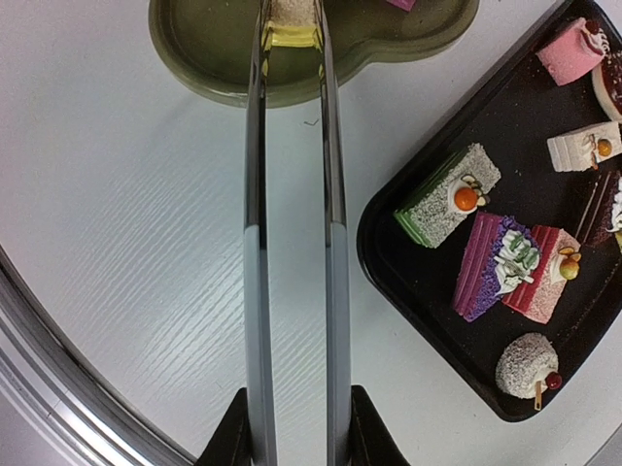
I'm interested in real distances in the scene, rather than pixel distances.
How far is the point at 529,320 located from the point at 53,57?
44.3cm

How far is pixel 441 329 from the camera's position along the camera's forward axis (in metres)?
0.22

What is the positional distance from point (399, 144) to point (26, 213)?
28.9cm

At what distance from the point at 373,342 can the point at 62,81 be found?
308mm

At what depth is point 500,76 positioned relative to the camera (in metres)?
0.18

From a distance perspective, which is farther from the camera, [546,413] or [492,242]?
[546,413]

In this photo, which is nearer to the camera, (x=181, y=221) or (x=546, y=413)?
(x=181, y=221)

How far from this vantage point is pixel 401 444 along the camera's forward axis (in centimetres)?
23.2

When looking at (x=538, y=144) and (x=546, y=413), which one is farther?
(x=546, y=413)

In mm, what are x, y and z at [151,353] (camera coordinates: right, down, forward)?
(-113, 89, 218)

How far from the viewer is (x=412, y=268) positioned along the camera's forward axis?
0.22 m

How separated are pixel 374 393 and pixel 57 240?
0.27 m

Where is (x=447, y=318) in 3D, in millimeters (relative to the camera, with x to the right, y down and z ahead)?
(103, 62, 221)

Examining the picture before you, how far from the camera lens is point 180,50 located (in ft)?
0.62

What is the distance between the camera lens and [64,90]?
19.6cm

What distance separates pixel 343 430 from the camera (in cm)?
7.2

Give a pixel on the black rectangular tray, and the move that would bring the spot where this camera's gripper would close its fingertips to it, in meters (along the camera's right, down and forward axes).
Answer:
(515, 107), offset (0.161, -0.148, 0.114)

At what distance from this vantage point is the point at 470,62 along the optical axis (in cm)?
20.4
